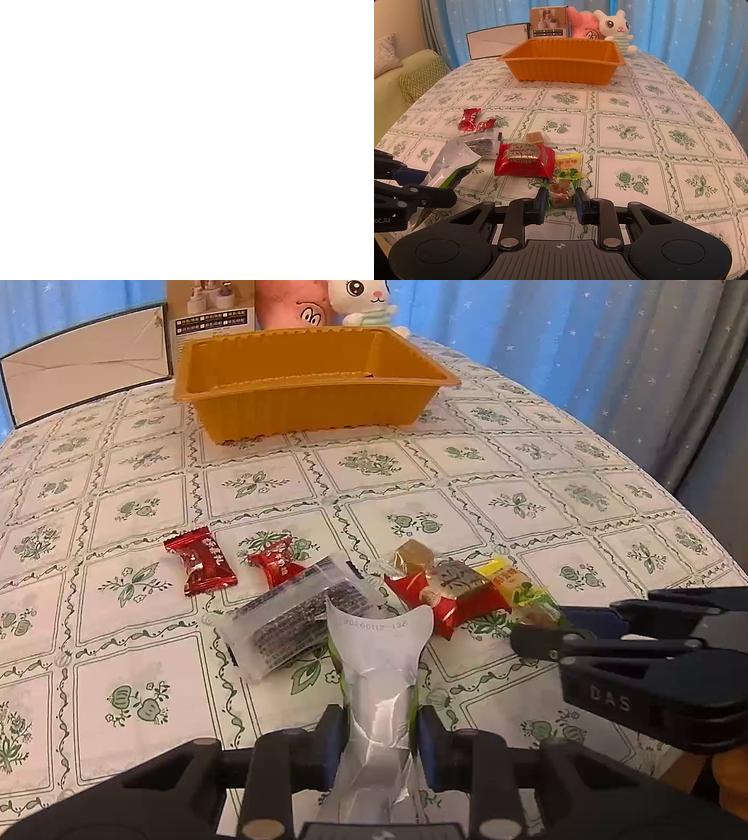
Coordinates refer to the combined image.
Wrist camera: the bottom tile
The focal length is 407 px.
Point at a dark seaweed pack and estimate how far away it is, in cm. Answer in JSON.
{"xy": [295, 621], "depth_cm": 20.2}
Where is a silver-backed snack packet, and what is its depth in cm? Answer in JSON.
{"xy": [375, 675], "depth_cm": 15.0}
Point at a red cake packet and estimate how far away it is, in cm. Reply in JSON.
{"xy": [447, 593], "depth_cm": 21.1}
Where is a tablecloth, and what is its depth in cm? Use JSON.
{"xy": [501, 473], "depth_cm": 35.9}
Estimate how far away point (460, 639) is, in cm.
23.2
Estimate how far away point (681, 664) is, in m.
0.12
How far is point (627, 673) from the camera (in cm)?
13.5
